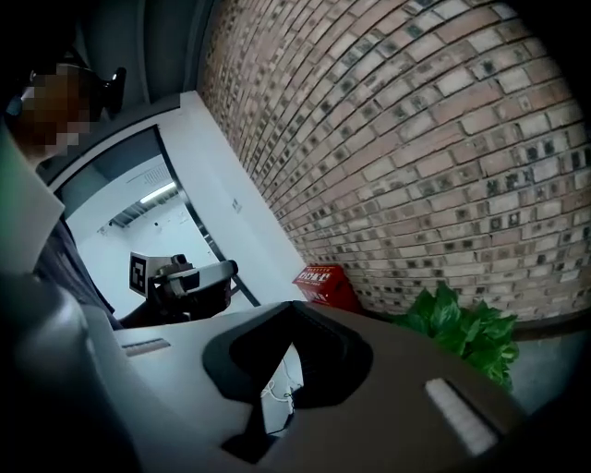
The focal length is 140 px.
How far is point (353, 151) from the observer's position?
17.98 inches

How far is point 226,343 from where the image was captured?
49 millimetres

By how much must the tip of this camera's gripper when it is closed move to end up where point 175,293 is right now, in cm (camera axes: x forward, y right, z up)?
(6.4, -17.9, -4.3)

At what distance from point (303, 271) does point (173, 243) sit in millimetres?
3835

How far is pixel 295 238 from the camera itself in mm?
1089

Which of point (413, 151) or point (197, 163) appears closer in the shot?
point (413, 151)

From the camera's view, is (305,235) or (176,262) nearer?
(176,262)

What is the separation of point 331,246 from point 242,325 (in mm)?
810

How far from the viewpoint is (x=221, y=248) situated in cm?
106.2

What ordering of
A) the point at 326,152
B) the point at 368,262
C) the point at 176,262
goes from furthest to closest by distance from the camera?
the point at 368,262
the point at 326,152
the point at 176,262

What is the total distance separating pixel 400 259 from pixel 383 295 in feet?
1.039

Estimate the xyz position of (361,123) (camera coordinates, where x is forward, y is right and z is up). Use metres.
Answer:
(0.378, 0.229, 0.370)

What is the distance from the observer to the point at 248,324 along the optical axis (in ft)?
0.225

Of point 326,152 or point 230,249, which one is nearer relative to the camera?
point 326,152

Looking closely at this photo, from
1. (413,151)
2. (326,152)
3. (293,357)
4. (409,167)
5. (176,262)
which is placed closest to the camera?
(176,262)

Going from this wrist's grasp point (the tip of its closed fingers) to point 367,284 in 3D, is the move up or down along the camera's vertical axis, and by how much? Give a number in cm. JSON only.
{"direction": "down", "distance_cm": 26.5}

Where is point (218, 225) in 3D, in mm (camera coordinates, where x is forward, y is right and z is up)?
(1075, -627, 52)

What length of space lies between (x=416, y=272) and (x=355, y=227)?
0.349 meters

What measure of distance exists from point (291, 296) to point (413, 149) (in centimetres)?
135.7

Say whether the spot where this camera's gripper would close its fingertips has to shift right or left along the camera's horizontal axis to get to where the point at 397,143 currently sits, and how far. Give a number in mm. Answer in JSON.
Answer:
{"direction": "right", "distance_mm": 333}

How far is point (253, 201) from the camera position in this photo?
43.91 inches

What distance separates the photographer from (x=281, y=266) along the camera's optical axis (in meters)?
1.094

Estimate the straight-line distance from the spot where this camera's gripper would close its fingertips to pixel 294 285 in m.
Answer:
1.282

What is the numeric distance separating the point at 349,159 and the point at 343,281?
0.704 m

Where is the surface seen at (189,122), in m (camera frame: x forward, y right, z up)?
(0.966, -1.025, 1.078)

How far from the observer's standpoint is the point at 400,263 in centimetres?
54.3

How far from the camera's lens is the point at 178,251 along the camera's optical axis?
10.089 ft
